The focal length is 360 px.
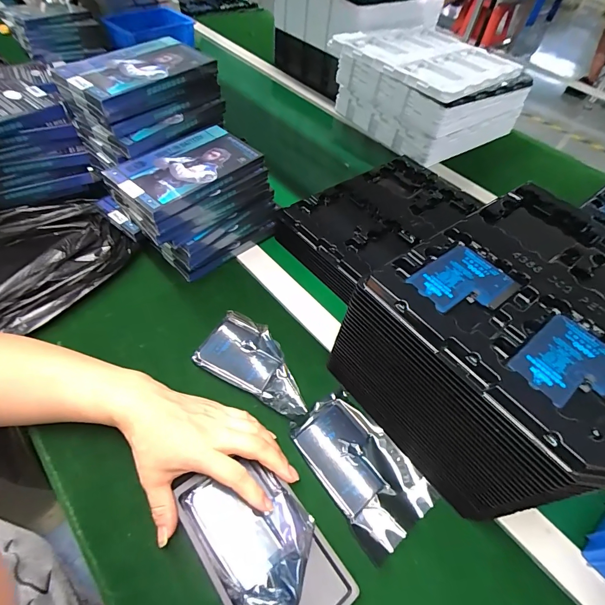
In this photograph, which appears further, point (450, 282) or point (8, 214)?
point (8, 214)

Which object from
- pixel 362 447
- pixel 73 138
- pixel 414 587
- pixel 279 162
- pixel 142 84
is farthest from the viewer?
pixel 279 162

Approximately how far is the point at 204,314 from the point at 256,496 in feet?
0.76

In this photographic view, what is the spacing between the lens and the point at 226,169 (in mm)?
437

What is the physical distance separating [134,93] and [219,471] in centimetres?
41.6

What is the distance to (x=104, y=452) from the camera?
1.126 feet

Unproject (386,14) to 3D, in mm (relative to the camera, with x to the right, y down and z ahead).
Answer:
(184, -630, 789)

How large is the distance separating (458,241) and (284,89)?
30.48 inches

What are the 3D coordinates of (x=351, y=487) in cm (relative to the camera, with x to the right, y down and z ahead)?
(4.7, 17.9, 34.9)

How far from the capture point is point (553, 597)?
313 mm

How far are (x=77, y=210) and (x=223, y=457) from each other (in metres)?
0.43

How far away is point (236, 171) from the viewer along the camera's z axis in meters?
0.44

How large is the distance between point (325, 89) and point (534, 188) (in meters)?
0.65

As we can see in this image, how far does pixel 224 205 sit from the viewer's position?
0.45m

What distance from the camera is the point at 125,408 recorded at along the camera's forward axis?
0.33 metres

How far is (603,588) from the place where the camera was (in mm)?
325

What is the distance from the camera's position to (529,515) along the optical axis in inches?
13.98

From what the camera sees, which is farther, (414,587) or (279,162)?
(279,162)

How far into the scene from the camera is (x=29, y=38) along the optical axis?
914 mm

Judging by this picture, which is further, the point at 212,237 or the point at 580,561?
the point at 212,237

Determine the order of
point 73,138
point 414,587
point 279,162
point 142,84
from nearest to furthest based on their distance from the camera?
point 414,587 → point 142,84 → point 73,138 → point 279,162

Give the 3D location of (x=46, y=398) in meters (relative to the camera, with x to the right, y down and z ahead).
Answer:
(-0.227, 0.086, 0.320)

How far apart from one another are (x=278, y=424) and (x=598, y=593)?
0.32m
